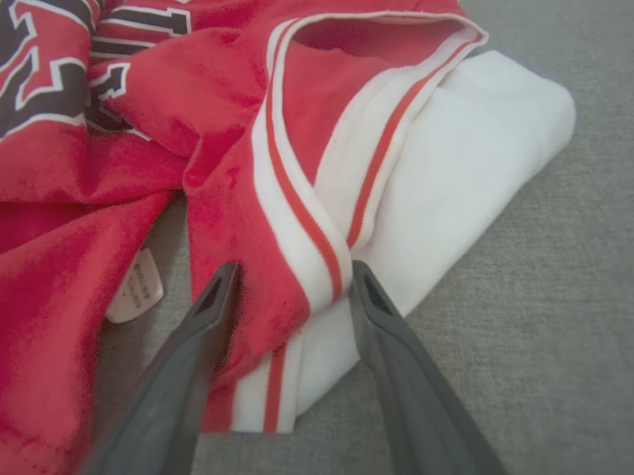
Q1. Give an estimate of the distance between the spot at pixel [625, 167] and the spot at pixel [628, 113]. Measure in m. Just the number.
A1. 0.043

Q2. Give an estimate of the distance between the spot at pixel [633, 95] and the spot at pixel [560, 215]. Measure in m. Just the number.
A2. 0.108

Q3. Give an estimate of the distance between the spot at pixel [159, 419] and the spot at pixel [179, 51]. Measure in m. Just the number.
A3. 0.157

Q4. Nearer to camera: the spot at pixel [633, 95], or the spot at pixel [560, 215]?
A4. spot at pixel [560, 215]

